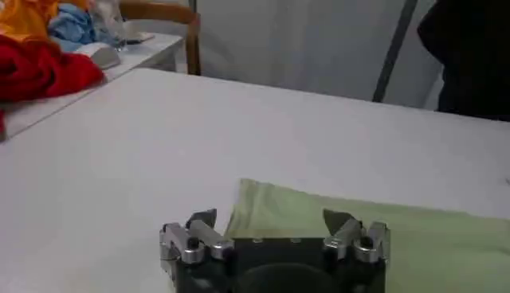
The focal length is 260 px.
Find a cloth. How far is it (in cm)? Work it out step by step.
Pixel: (72, 26)
Edges: (49, 35), (90, 17)
Apparent size = sqrt((90 - 49)^2 + (35 - 17)^2) = 45 px
Real size ≈ 9.7 cm
Distance = focal length * real size / apparent size = 260 * 9.7 / 45 = 56.0 cm
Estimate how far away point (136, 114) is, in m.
0.404
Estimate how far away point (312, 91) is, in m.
1.792
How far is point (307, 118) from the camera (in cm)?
43.5
